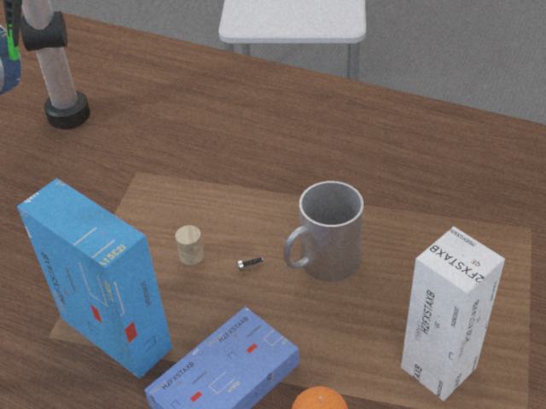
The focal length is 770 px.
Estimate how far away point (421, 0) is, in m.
3.240
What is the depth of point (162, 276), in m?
1.087
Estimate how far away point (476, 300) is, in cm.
81.5
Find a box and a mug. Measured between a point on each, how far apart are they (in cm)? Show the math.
Box: at (227, 368), depth ≈ 93.4 cm
Mug: at (328, 242), depth ≈ 100.9 cm
Gap across the image ≈ 19.6 cm
Depth gap = 100.9 − 93.4 = 7.5 cm
Total distance = √(gap across the image² + depth gap²) = √(19.6² + 7.5²) = 21.0 cm
